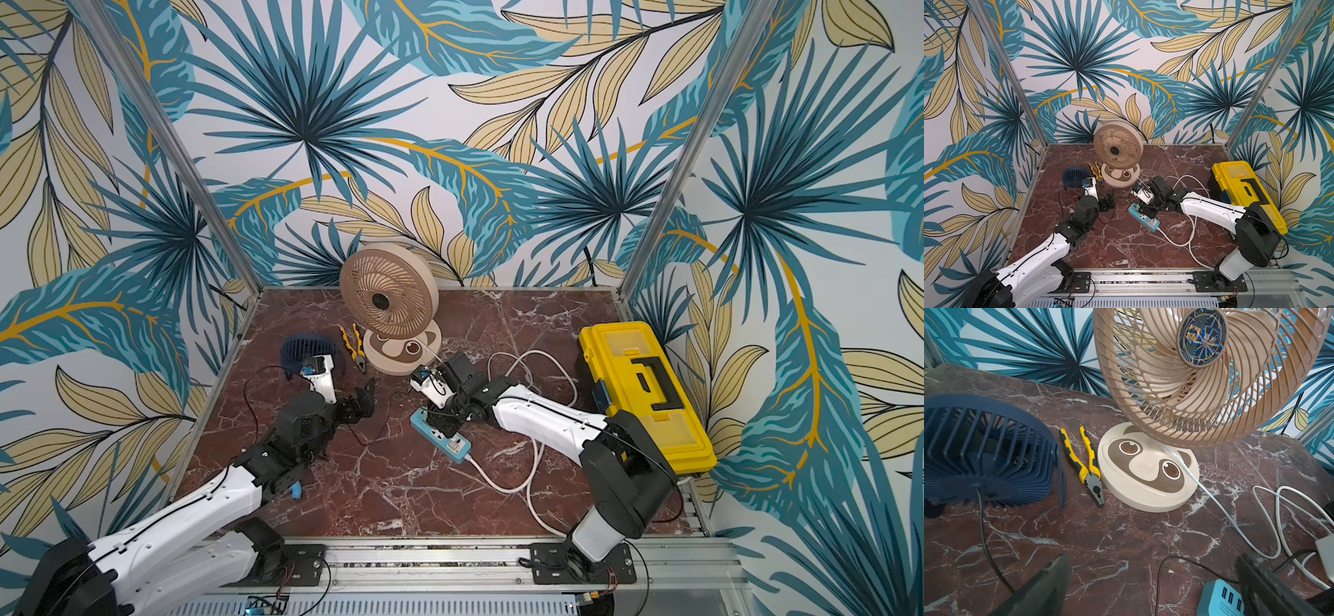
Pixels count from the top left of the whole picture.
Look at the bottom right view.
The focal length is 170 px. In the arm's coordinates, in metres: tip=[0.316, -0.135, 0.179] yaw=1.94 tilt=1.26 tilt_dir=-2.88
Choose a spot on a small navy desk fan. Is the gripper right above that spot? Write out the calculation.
Small navy desk fan: pixel (978, 450)
Spot straight below the gripper: (1107, 606)
Error right in the image: about -0.154 m
Error up in the image: about 0.092 m
Image right, in the arm's axes = (cos(yaw), sin(yaw)) = (cos(1.94), sin(1.94)) = (-0.361, 0.933)
Image up, in the arm's axes = (-sin(yaw), cos(yaw)) = (-0.933, -0.361)
Move = error right * image right + error up * image up = -0.154 * (-0.361, 0.933) + 0.092 * (-0.933, -0.361) = (-0.030, -0.177) m
Target = tip + move = (0.316, -0.135) + (-0.030, -0.177) = (0.286, -0.312) m
Length of the move = sqrt((-0.030)^2 + (-0.177)^2) = 0.180 m
Lined up (within 0.02 m)? 0.180 >= 0.02, so no
